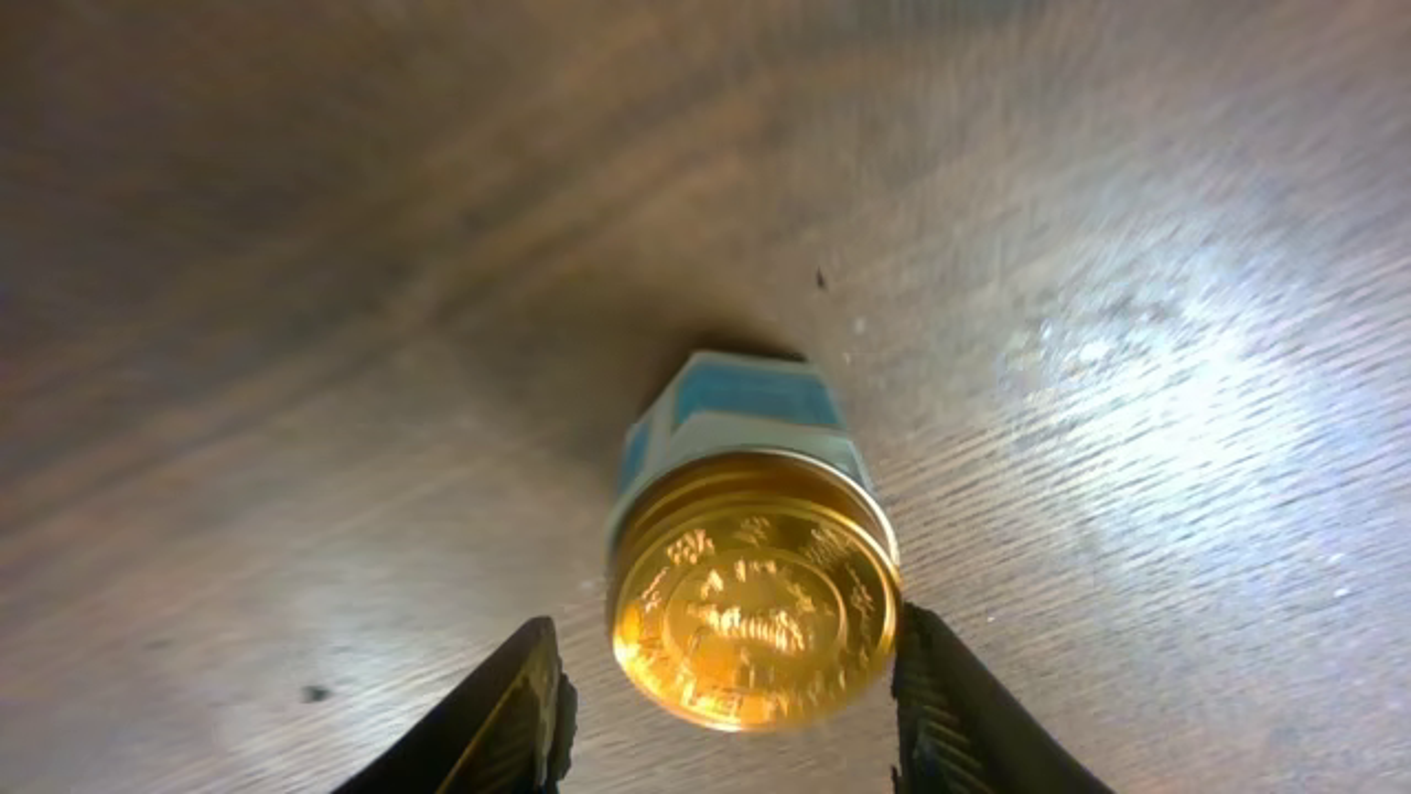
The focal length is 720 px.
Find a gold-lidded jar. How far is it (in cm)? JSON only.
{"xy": [752, 548], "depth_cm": 8.4}
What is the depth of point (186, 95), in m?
0.12
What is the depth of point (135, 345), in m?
0.13
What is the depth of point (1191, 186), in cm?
11.9
